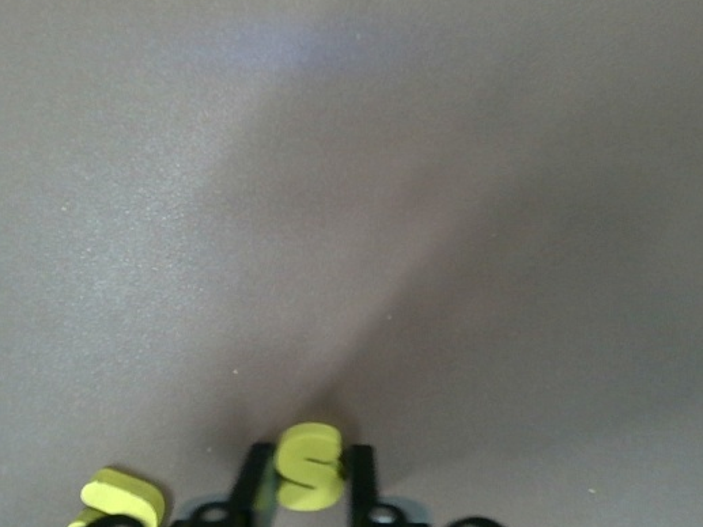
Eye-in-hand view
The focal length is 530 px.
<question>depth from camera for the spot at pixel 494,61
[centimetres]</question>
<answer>14.5 cm</answer>
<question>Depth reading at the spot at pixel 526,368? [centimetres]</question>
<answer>15.7 cm</answer>
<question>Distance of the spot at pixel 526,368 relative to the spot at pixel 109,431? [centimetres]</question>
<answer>12.6 cm</answer>
